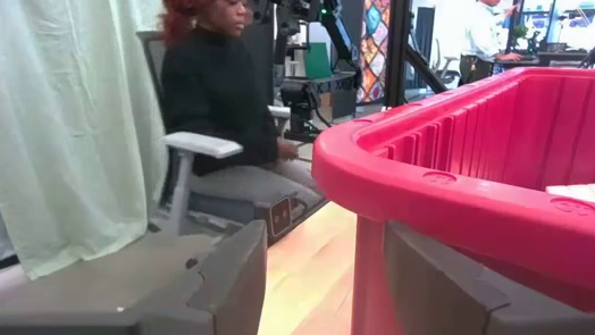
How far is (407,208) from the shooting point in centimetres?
10.3

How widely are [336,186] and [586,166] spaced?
14.44 inches

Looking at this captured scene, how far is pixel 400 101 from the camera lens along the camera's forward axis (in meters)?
0.78

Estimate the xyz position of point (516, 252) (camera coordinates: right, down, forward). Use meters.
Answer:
(0.053, 0.021, 0.089)

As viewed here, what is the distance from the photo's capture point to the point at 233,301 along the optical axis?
6.5cm

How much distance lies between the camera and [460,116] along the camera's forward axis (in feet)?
0.77

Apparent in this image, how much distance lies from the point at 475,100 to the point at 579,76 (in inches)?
6.86

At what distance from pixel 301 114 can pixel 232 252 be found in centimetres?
85.5

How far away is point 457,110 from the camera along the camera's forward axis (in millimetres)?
237

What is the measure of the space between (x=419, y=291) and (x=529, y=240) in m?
0.03

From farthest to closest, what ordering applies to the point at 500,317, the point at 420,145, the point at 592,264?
the point at 420,145 > the point at 592,264 > the point at 500,317

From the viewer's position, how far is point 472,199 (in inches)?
3.68

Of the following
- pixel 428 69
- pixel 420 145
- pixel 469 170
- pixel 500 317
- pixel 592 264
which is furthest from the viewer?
pixel 428 69

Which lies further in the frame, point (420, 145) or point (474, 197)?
point (420, 145)

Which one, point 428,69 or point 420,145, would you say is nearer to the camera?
point 420,145

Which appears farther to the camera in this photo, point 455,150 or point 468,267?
point 455,150

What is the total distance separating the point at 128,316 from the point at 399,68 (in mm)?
790

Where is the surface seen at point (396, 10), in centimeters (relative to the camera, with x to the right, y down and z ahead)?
(19.7, -31.1, 73.0)

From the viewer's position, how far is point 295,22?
100.2cm

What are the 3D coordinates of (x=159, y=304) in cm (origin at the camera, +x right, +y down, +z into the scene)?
(-2.2, 2.2, 5.9)

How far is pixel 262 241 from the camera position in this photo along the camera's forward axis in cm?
9.5

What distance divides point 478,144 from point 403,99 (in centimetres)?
51.6

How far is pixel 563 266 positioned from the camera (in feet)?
0.28
